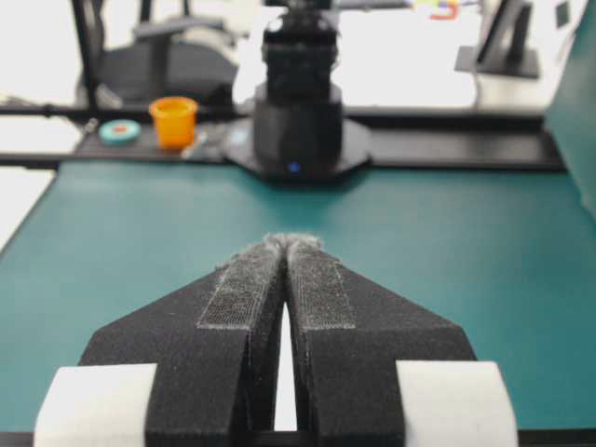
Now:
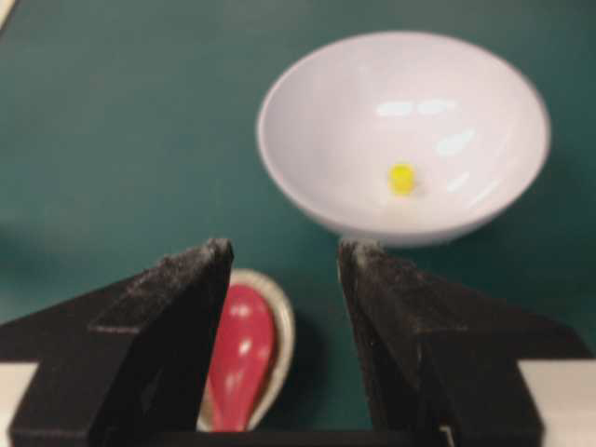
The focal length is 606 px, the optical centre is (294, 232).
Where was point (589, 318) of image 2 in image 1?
out of view
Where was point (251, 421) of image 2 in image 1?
out of view
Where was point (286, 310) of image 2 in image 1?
out of view
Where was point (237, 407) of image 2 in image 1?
out of view
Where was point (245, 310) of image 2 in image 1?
out of view
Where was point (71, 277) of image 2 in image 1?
out of view
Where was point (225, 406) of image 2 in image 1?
out of view
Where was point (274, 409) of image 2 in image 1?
out of view
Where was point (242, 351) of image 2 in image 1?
out of view
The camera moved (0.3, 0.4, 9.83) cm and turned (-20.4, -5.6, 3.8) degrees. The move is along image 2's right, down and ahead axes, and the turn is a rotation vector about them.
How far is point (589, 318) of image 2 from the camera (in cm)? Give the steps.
In image 1: out of view, so can't triangulate
Depth by eye ≈ 31.9 cm
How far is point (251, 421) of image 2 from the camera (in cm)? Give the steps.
In image 1: out of view, so can't triangulate
Depth by eye ≈ 27.7 cm
